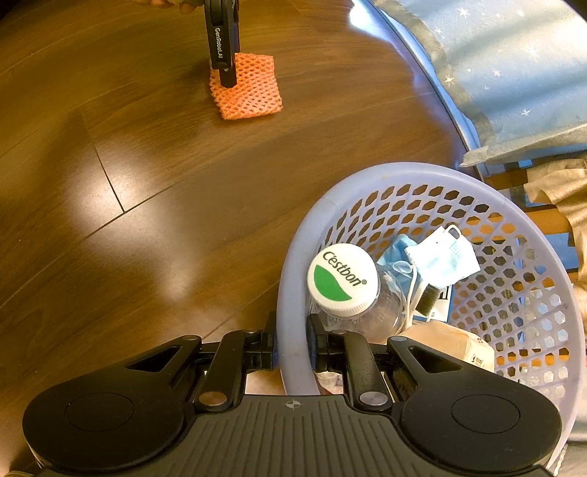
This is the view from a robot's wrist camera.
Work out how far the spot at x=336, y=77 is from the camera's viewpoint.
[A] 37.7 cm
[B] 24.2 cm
[A] 37.7 cm
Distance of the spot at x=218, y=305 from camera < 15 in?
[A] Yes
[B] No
[A] Yes
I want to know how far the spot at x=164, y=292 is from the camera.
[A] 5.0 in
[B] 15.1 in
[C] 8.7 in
[C] 8.7 in
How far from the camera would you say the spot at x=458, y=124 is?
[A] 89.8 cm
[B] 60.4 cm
[B] 60.4 cm
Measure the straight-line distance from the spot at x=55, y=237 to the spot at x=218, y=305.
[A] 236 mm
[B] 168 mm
[B] 168 mm
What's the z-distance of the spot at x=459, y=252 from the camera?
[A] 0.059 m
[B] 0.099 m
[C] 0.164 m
[C] 0.164 m
